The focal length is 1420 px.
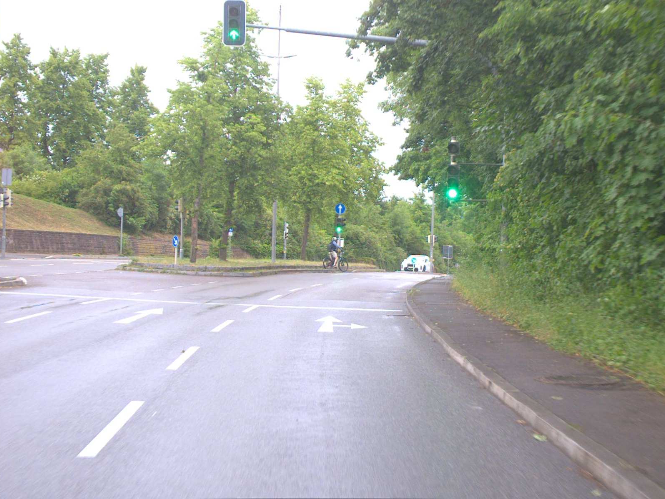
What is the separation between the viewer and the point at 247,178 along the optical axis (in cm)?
6190

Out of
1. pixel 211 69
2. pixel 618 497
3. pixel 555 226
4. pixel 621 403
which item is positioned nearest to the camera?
pixel 618 497

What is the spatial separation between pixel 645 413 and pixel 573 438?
70.8 inches

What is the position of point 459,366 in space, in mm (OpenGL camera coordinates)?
(1492, -1371, -16792)

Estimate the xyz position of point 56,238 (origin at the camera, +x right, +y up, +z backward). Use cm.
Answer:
(-1503, 58, -7741)

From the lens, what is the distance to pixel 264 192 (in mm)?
60817

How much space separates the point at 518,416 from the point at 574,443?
239cm

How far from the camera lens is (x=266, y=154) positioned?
60672mm

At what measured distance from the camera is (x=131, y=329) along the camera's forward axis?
20792 millimetres

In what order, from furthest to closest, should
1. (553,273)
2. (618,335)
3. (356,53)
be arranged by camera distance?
(356,53) > (553,273) > (618,335)

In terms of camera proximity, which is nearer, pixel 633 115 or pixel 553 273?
pixel 633 115

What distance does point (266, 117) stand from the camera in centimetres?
5578

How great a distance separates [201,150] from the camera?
54.7m

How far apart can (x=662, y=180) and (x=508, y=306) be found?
41.7ft

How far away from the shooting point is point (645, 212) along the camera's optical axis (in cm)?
1629

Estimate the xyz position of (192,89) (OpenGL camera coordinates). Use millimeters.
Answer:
(-5448, 6194, -55368)

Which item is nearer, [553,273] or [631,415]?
[631,415]

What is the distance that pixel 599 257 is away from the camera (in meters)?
19.6

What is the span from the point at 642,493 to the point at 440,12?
14232mm

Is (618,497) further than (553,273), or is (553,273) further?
(553,273)

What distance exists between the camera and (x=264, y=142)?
6195 cm

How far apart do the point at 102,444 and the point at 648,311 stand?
8.46m

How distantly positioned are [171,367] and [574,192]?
9.52m
